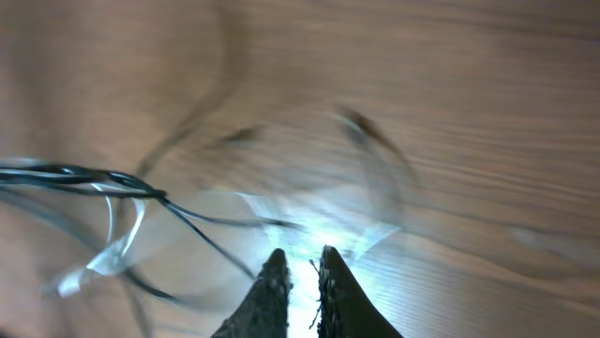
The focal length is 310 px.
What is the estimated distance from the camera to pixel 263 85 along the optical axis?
300mm

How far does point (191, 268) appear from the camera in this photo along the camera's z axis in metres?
0.365

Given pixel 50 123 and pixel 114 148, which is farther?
pixel 50 123

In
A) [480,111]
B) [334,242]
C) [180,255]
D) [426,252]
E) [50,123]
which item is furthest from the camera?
[50,123]

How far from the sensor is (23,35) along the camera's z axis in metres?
0.418

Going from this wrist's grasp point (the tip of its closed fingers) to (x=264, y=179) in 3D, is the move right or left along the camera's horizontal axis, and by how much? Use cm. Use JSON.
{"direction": "left", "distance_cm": 3.3}

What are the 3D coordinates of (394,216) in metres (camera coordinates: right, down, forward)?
(0.087, 0.044, 0.272)

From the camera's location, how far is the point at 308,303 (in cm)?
31.4

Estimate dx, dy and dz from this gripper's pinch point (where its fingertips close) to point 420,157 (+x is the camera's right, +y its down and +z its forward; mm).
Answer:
(105, -43, 163)

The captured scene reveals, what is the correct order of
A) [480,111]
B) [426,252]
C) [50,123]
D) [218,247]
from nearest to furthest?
[480,111], [426,252], [218,247], [50,123]

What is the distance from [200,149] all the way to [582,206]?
342 mm

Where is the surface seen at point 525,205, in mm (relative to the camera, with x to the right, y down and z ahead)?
(178, 29, 235)

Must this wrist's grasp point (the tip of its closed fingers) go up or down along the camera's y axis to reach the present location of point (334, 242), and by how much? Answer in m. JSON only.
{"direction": "down", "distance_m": 0.038}

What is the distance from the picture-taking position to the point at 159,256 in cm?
38.1

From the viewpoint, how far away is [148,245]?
0.386m

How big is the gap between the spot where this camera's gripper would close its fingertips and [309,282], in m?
0.231

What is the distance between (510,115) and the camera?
0.757 ft

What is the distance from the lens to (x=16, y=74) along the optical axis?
0.435 m

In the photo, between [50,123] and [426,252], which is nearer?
[426,252]

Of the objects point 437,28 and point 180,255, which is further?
point 180,255

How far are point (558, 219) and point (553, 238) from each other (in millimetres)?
16

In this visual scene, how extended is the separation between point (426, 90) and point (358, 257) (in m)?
0.161

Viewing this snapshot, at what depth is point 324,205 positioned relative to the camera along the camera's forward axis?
0.294 metres

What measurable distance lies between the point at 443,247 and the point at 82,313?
51.4 cm

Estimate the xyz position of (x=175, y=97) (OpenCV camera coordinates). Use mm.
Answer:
(-136, -79, 339)

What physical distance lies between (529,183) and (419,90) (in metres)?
0.110

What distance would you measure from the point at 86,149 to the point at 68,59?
0.118 m
